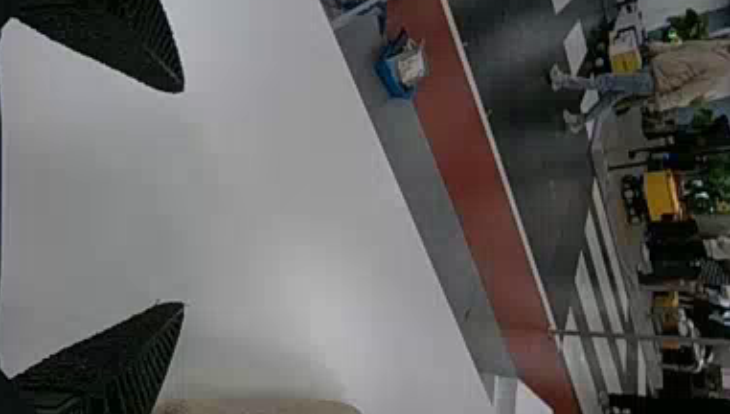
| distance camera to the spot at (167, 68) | 0.161 m |
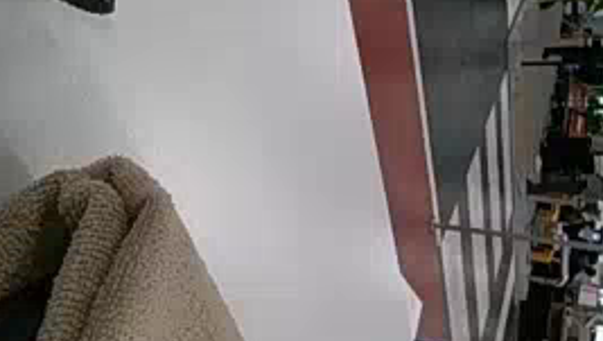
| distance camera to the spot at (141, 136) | 0.216 m |
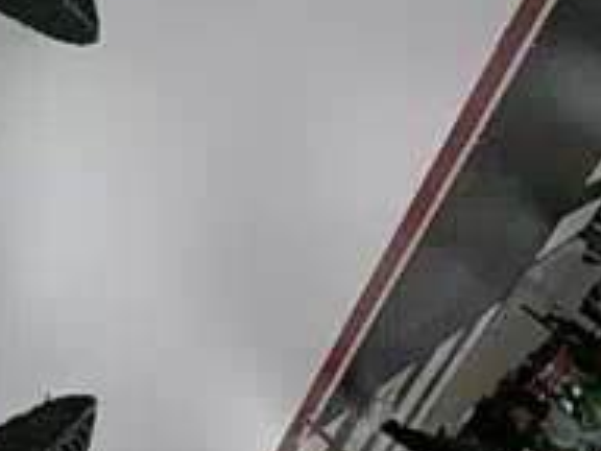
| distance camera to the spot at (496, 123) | 3.262 m |
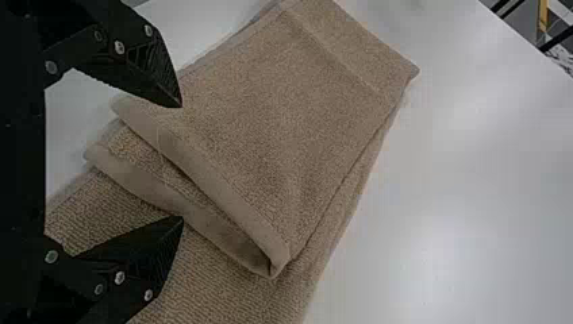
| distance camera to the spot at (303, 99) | 0.287 m |
